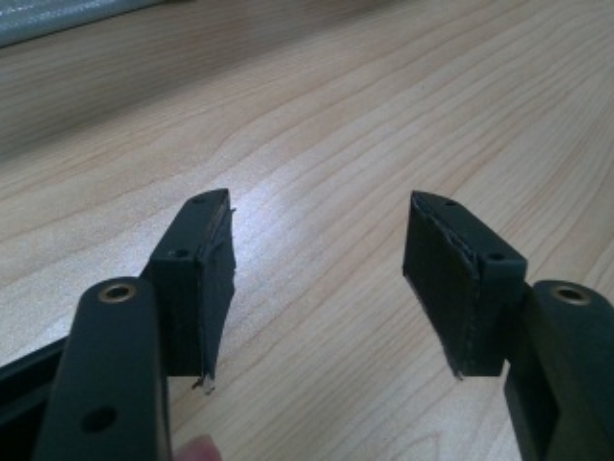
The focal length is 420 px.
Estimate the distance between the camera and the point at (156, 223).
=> Roughly 13.7 centimeters.
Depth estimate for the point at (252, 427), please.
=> I'd say 11.9 centimeters.
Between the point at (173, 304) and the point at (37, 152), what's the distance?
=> It's about 9.3 centimeters.
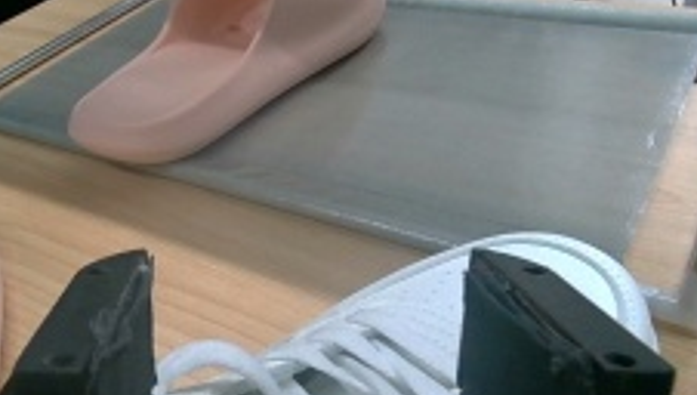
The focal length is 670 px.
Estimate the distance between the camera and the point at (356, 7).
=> Roughly 45.7 centimeters.
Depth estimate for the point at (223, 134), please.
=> I'd say 39.6 centimeters.
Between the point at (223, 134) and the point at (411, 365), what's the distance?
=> It's about 25.8 centimeters.
